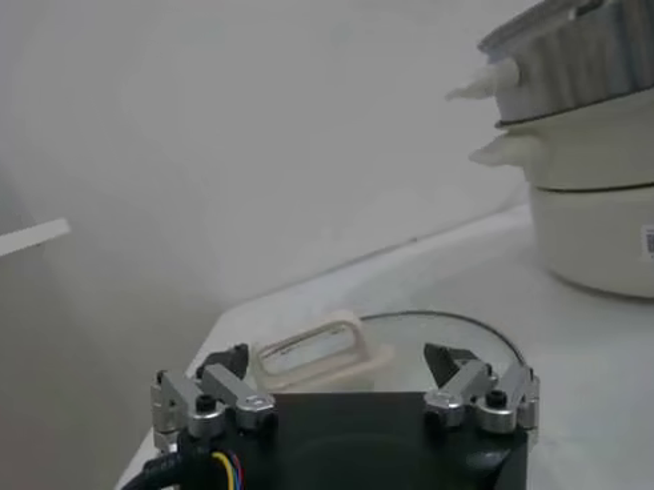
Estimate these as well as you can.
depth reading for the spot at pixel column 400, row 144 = 66.9 cm
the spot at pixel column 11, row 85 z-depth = 64.2 cm
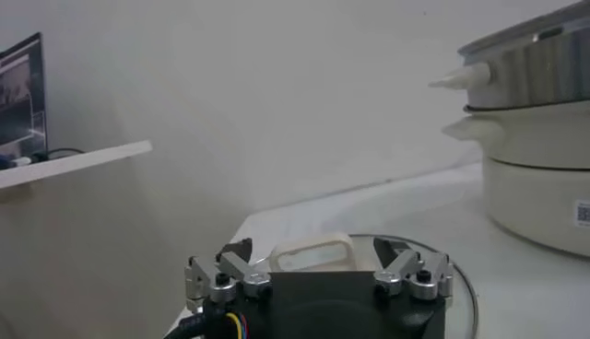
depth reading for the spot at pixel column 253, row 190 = 70.3 cm
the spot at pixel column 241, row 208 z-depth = 71.5 cm
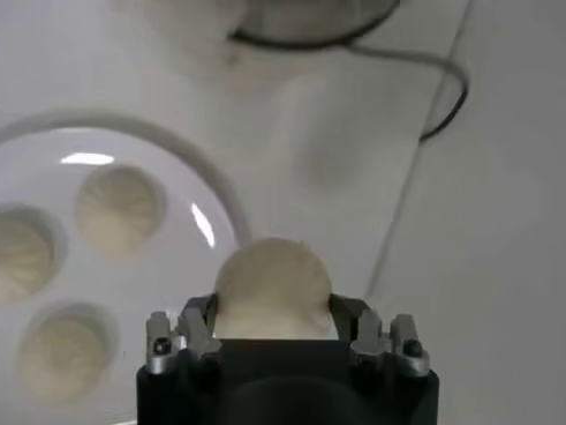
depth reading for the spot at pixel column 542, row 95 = 46.4 cm
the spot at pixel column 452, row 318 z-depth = 47.1 cm
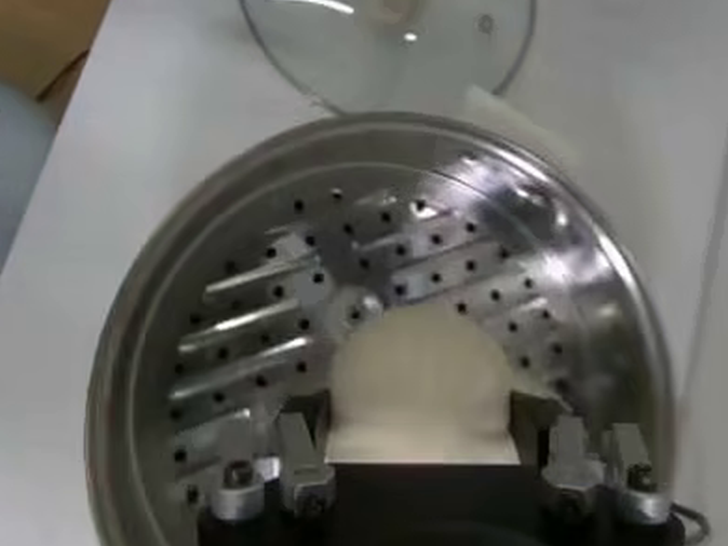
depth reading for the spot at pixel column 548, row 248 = 35.4 cm
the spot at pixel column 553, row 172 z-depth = 31.9 cm
